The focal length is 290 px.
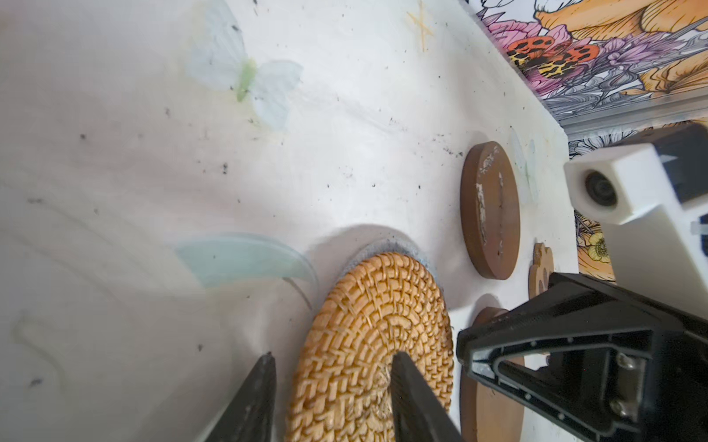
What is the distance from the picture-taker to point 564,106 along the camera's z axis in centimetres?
59.7

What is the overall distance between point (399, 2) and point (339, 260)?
0.155 meters

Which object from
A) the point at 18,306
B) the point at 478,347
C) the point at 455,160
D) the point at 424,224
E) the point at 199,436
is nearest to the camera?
the point at 18,306

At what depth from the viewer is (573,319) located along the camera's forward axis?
15.2cm

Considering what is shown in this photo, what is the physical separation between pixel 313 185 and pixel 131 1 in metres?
0.078

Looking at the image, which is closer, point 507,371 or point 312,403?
point 312,403

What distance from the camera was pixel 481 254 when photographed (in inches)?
8.95

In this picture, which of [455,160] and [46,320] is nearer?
[46,320]

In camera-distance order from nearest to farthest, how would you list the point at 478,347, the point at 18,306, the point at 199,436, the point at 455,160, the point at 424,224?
the point at 18,306
the point at 199,436
the point at 478,347
the point at 424,224
the point at 455,160

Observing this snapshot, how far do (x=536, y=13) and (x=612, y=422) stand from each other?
0.364 meters

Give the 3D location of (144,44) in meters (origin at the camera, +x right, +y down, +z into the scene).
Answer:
(-0.060, -0.047, 0.078)

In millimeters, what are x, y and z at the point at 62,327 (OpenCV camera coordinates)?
(-67, 23, 65)

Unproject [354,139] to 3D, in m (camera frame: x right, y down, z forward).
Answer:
(0.000, -0.037, 0.143)

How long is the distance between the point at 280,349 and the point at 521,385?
12.4 centimetres

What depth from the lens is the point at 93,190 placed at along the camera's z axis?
69mm

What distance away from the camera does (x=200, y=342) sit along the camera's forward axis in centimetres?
8.7

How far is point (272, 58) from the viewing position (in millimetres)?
109

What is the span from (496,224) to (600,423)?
13.2cm

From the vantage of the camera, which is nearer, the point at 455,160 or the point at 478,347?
the point at 478,347

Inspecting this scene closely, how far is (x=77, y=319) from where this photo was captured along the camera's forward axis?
67 mm

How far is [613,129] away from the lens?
24.74 inches

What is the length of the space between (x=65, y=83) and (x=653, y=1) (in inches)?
19.83

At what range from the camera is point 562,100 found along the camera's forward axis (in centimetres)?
57.2
